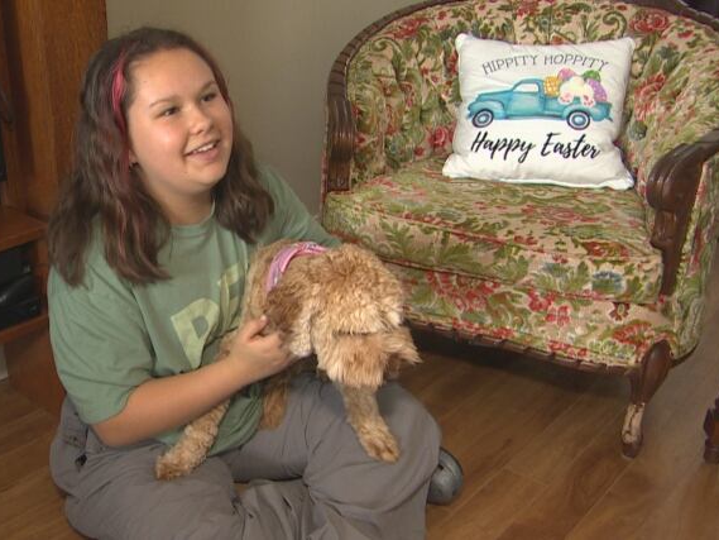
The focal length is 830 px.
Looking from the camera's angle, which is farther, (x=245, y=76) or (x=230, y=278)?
(x=245, y=76)

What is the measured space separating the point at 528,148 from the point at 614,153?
216 millimetres

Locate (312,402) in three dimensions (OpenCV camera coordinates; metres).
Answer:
(-0.09, 0.25, 1.55)

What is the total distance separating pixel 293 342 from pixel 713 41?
1475 mm

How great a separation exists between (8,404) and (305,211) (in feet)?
2.96

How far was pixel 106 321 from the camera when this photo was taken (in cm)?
129

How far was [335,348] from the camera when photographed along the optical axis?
117 cm

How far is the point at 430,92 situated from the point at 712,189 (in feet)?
2.71

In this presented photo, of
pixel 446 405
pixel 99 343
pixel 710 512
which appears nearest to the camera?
pixel 99 343

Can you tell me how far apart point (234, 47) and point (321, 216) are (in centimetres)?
59

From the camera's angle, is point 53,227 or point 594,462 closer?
point 53,227

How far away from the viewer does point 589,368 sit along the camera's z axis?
6.10 ft

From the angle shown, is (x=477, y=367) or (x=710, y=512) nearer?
(x=710, y=512)

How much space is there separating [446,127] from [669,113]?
593mm

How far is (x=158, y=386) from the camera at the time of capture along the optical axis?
131 centimetres

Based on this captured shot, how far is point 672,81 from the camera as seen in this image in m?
2.09

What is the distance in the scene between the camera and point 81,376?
4.23ft

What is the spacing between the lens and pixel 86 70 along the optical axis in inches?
51.2

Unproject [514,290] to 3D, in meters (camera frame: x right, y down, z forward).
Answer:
(0.34, 0.04, 1.85)

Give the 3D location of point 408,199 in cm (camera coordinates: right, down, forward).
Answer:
(12, -17, 196)

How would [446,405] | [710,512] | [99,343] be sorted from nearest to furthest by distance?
1. [99,343]
2. [710,512]
3. [446,405]

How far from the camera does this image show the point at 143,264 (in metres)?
1.29

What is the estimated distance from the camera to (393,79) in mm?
2200
